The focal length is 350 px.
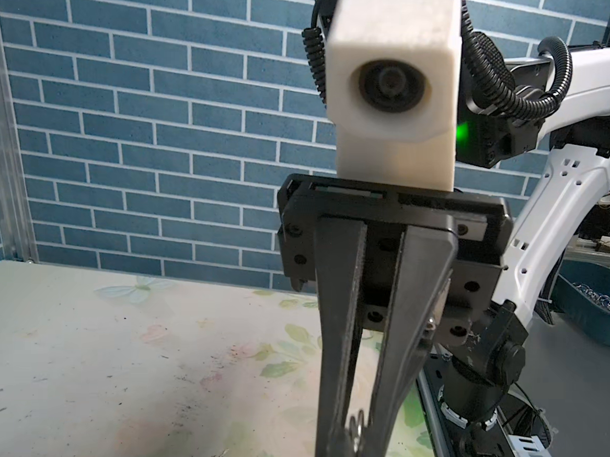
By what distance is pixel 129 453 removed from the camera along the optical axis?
14.01 inches

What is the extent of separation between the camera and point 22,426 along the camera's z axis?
38.0cm

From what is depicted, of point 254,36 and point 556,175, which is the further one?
point 254,36

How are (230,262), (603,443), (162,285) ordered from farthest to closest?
(230,262) → (162,285) → (603,443)

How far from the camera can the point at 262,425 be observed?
389 mm

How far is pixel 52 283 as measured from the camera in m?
0.625

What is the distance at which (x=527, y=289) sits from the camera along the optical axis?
0.340 m

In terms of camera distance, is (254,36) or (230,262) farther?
(230,262)

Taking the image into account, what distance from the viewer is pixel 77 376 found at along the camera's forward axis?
0.442 meters

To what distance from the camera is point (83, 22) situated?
60.7 centimetres

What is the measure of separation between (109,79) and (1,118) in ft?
0.614

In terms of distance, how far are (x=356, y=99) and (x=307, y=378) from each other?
0.417 meters

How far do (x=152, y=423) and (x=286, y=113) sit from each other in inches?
17.63

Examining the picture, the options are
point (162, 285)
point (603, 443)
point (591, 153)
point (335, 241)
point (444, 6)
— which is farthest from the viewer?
point (162, 285)

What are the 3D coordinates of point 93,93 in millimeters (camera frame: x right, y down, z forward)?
(-338, -208, 637)

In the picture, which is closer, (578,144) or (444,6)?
(444,6)

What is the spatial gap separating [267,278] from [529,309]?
1.546ft

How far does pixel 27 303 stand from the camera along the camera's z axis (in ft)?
1.865

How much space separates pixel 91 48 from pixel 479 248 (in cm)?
68.4

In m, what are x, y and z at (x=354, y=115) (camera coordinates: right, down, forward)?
(0.015, -0.031, 0.103)

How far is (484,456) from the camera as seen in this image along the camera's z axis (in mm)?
340

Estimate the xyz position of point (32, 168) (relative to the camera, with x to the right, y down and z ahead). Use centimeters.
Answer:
(-46.3, -9.8, 68.7)

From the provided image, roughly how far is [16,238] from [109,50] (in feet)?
1.171
